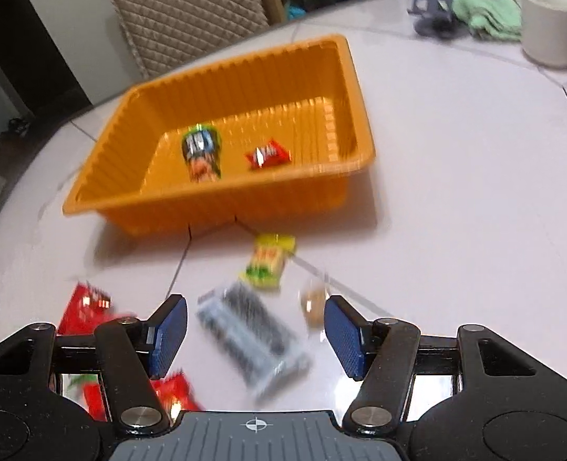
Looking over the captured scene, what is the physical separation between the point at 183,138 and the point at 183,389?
0.28 meters

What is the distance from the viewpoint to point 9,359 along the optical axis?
0.07 metres

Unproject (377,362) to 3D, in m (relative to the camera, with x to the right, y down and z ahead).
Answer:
(0.020, 0.028, 0.078)

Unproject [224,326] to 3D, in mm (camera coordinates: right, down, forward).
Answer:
(-40, 66, 261)

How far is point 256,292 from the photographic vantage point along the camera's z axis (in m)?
0.30

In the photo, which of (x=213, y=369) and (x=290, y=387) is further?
(x=213, y=369)

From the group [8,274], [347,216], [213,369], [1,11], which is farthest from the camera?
[1,11]

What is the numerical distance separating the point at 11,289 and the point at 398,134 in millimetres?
465

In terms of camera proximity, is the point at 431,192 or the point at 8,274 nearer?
the point at 431,192

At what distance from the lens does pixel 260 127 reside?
432mm

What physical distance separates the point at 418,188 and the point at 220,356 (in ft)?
0.69

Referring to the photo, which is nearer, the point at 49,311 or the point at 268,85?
the point at 49,311

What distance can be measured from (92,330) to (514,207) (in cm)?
35.4

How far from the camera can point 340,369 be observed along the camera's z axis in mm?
248

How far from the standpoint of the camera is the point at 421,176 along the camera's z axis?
33.1cm

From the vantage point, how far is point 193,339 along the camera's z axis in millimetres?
290

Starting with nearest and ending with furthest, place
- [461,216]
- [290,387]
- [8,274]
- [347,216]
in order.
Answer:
[290,387] → [461,216] → [347,216] → [8,274]

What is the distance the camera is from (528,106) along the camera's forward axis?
0.35m

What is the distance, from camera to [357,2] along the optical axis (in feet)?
2.00

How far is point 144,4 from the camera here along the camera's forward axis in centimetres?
98.5

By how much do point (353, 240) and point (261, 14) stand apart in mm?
1038

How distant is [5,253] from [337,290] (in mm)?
429

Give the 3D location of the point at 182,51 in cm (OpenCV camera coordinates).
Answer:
(-31.4, -56.2, 111.4)
